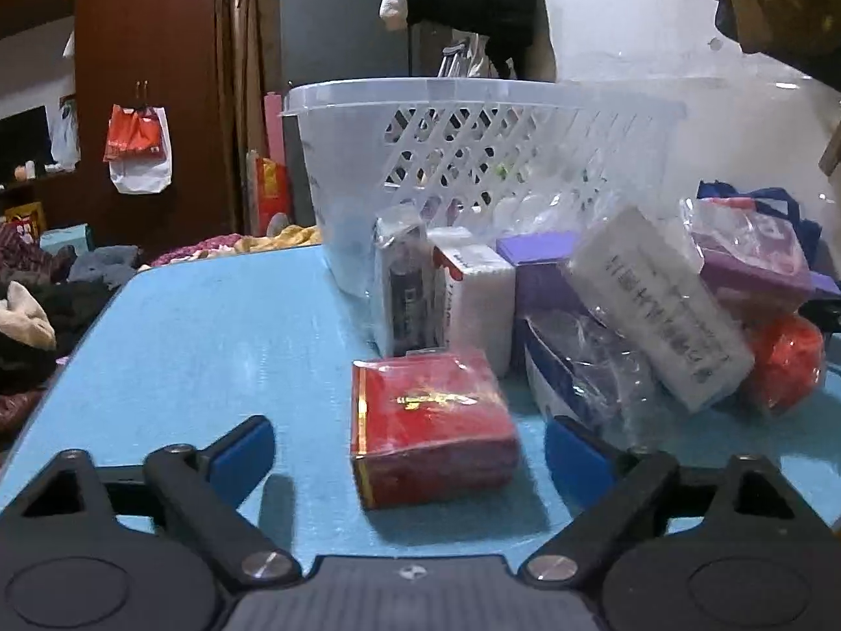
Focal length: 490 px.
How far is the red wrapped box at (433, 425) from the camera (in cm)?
14.2
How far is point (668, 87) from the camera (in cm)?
87.5
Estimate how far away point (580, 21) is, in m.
1.110
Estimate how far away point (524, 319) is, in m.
0.197
